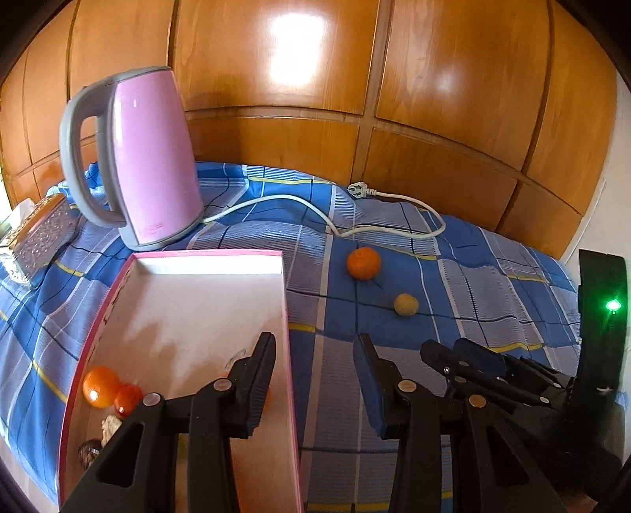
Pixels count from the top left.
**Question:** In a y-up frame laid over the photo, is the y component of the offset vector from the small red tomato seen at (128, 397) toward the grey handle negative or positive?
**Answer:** positive

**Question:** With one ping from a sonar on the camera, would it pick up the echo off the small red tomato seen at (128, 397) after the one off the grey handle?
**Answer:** no

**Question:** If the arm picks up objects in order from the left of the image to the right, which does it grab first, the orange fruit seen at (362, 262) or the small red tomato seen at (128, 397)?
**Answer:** the small red tomato

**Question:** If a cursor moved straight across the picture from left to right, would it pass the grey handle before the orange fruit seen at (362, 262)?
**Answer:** yes

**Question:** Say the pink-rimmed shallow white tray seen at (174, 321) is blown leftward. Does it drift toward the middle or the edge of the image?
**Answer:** the edge

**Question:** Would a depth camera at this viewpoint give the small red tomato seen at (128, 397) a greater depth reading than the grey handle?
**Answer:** no

